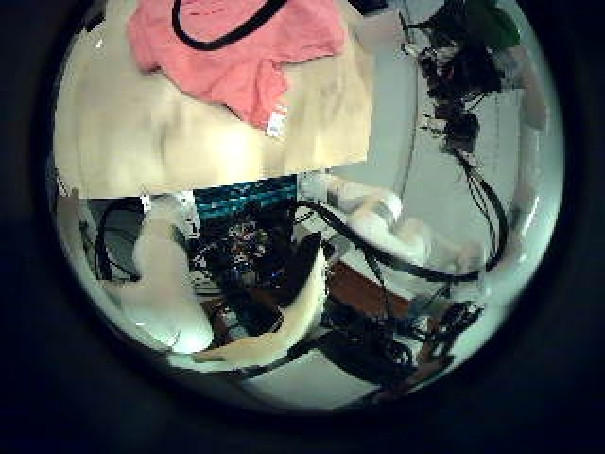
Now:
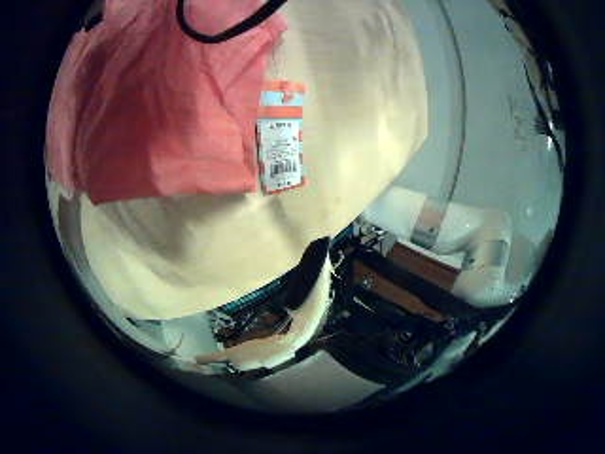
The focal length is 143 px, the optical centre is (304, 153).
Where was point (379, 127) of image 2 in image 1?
[317, 133]
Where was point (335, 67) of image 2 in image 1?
[302, 101]
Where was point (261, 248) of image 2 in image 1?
[252, 156]
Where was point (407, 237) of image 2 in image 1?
[324, 197]
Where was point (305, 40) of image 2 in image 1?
[293, 89]
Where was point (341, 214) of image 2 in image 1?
[288, 164]
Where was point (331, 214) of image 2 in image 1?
[284, 160]
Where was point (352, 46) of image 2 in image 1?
[313, 94]
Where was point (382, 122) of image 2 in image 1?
[320, 131]
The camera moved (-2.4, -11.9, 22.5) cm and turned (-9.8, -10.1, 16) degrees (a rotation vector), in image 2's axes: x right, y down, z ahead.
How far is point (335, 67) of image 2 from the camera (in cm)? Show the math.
Match in image 1: (302, 101)
Lens distortion: too large to triangulate
Depth by eye ~ 13.7 cm
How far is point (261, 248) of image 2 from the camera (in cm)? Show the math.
Match in image 1: (252, 156)
Lens distortion: too large to triangulate
Depth by eye ~ 12.3 cm
